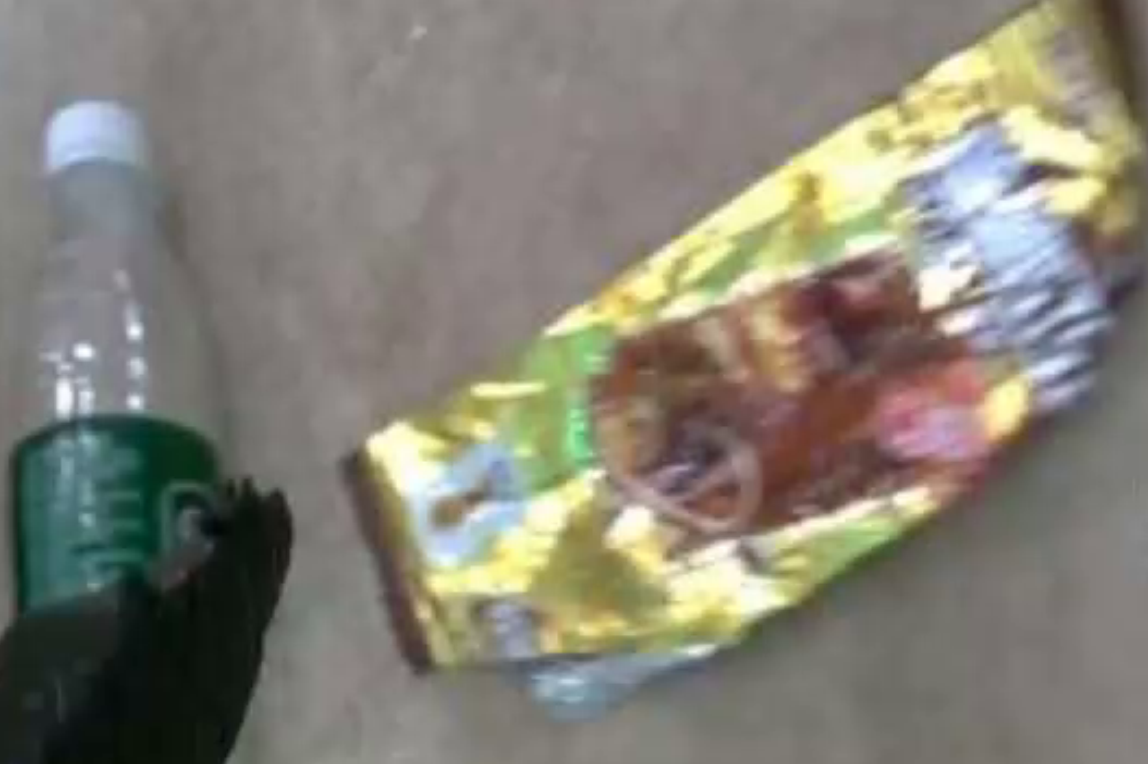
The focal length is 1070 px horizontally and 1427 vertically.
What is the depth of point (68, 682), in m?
0.087
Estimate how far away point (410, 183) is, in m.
0.323
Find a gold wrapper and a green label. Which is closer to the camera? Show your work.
Gold wrapper: at (813, 371), depth ≈ 24.5 cm
Green label: at (110, 490), depth ≈ 29.4 cm
Comparison: 24.5 < 29.4
Answer: gold wrapper
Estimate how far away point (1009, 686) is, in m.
0.230
